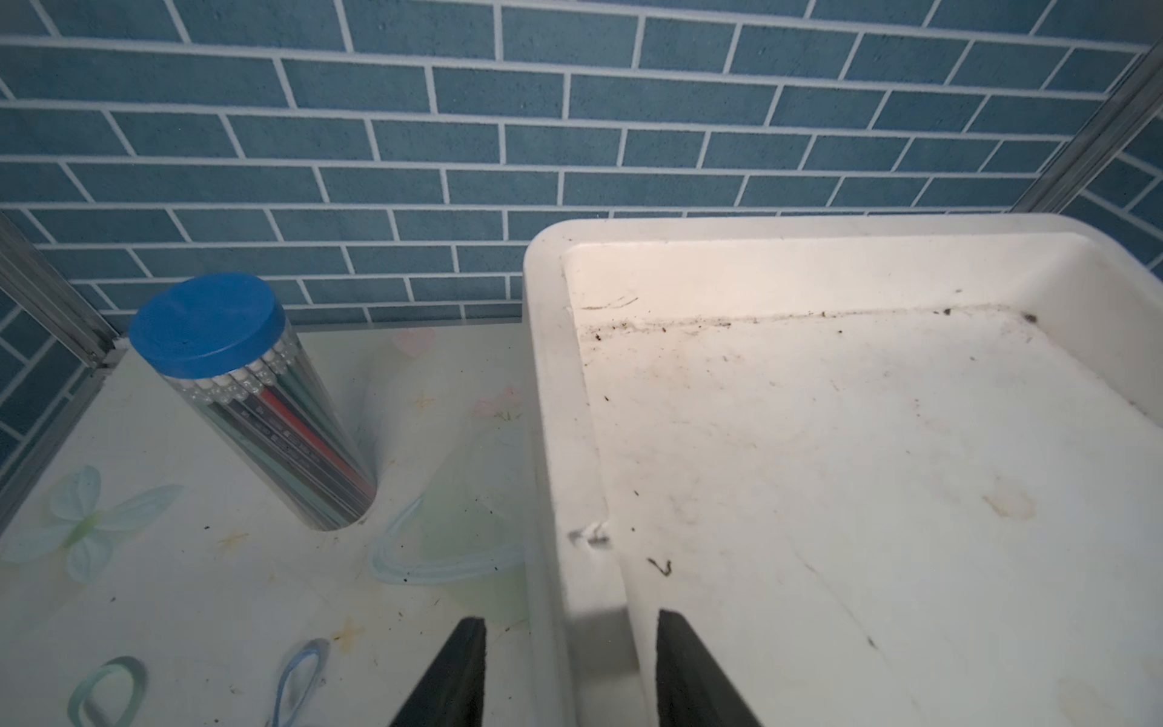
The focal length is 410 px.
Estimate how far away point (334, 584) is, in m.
0.330
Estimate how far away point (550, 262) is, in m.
0.143
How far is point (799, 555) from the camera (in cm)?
11.9
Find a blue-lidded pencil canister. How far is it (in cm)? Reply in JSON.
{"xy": [212, 334], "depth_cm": 21.6}
